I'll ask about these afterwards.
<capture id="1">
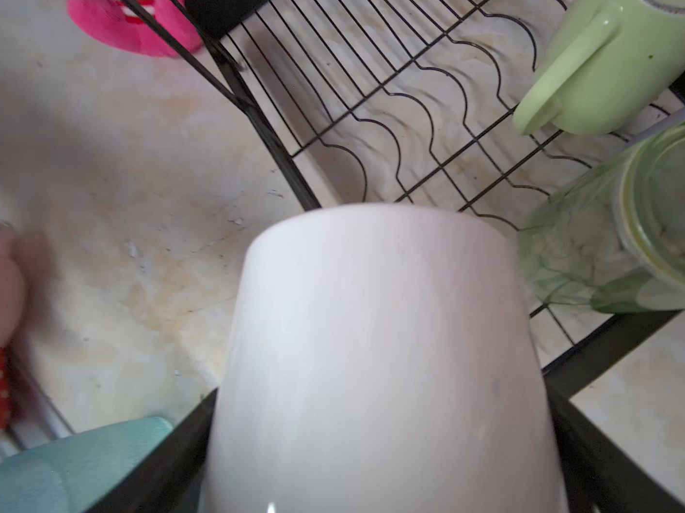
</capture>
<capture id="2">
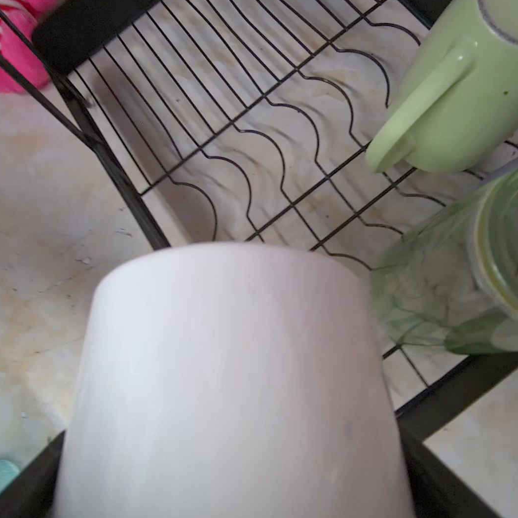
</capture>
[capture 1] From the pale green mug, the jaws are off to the left as seen in the photo.
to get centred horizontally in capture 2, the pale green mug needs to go left.
